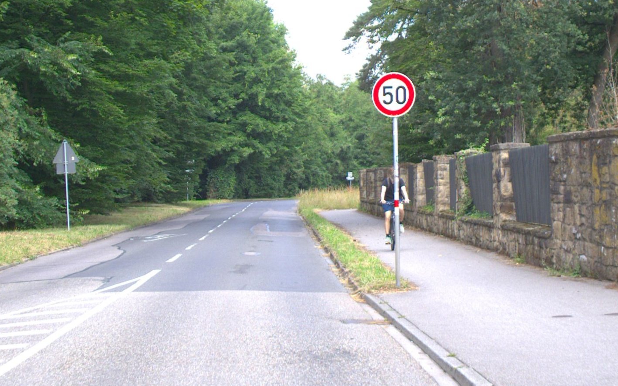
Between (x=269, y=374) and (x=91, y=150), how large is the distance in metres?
42.9

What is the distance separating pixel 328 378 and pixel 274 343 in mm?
2548

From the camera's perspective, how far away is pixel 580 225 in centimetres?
2153

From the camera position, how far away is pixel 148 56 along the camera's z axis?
62229 mm

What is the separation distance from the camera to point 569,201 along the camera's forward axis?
22144 mm

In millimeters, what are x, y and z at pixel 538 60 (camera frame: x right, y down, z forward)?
(7027, -4018, 46020)

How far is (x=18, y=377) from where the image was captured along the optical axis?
10.9 m

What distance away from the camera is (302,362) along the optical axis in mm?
11962

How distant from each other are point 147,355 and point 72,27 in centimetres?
4356

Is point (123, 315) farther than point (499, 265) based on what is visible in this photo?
No

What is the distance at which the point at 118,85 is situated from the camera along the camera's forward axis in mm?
51846

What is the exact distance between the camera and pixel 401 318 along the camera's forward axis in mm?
16452

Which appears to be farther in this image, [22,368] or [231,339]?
[231,339]

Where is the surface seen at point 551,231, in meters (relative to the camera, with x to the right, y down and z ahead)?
(3.76, 0.59, 23.39)

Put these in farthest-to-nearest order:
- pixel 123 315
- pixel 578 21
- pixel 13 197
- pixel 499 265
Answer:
pixel 578 21
pixel 13 197
pixel 499 265
pixel 123 315

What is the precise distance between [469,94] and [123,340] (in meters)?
33.0

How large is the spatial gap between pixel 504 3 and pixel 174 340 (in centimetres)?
3120

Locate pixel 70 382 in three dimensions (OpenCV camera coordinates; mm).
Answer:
(-1690, 1337, 10586)

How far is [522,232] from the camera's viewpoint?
26.6m

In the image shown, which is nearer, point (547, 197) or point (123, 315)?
point (123, 315)

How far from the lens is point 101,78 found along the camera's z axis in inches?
2031

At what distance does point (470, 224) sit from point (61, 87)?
21.1m

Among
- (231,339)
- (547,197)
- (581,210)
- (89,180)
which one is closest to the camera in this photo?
(231,339)
